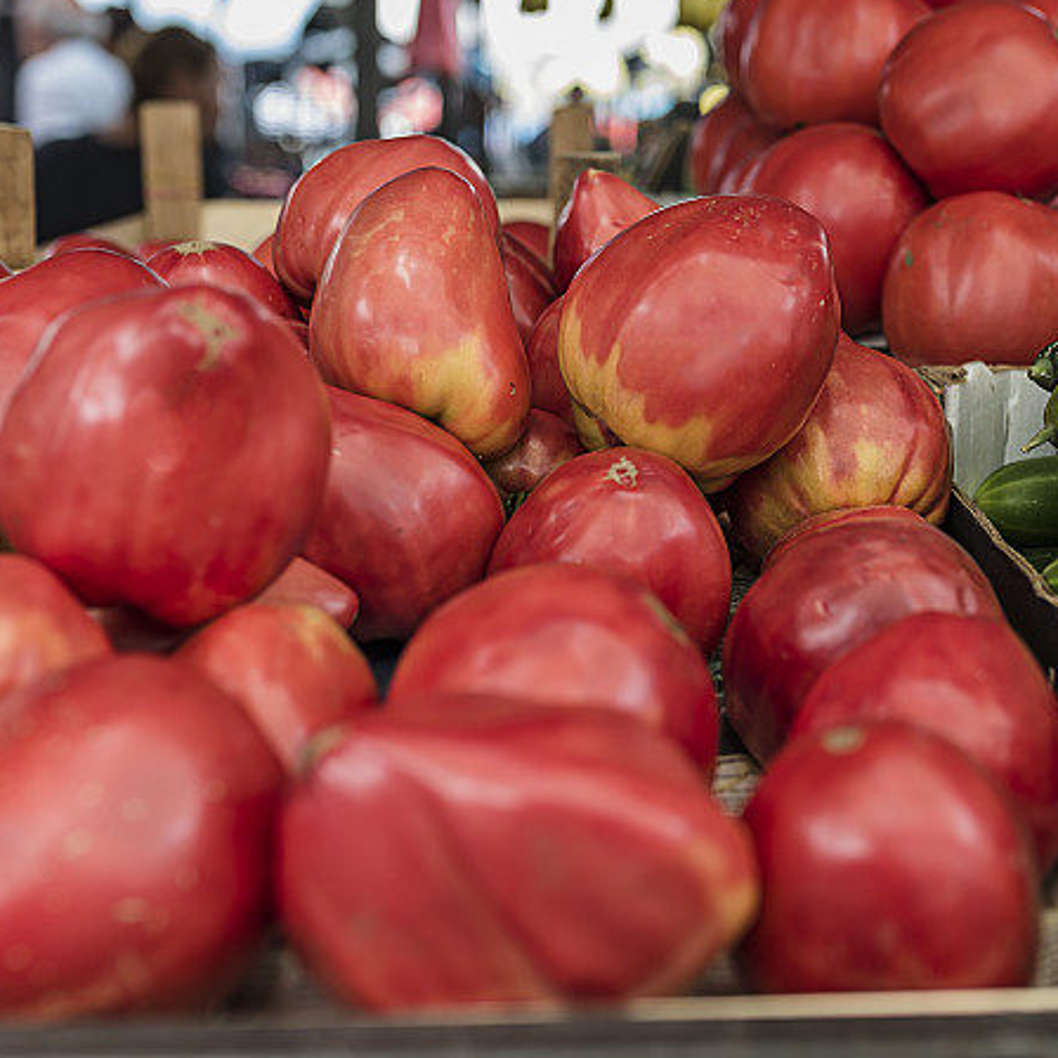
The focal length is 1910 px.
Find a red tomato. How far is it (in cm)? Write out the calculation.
Location: (506, 858)
Edges: (279, 853), (752, 867)
Span in the image = √((752 - 279)² + (867 - 853)²) = 473 px
Physical span ≈ 10.4 cm
Distance from the camera = focal length × physical span / span in the image = 1910 × 10.4 / 473 = 42.0 cm
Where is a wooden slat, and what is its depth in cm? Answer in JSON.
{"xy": [1, 192], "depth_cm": 85.7}
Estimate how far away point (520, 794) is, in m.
0.415
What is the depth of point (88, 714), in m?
0.435
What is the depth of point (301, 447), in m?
0.500
